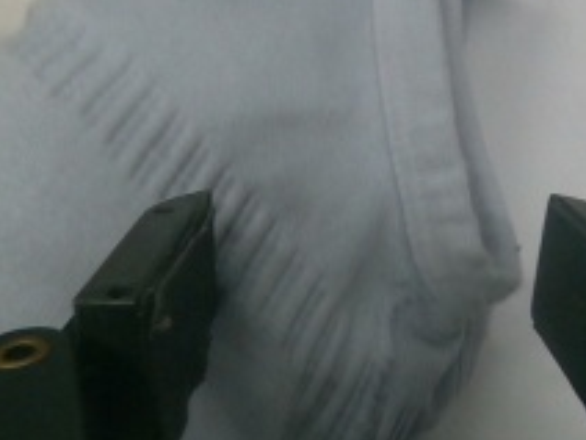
What is the depth value of point (277, 386)? 9.6 cm
What is the depth value of point (548, 20)? 22.6 cm
What is the depth value of point (371, 103)? 10.5 cm
What is the depth value of point (106, 231)? 9.5 cm
What is the depth value of point (576, 416)? 15.5 cm
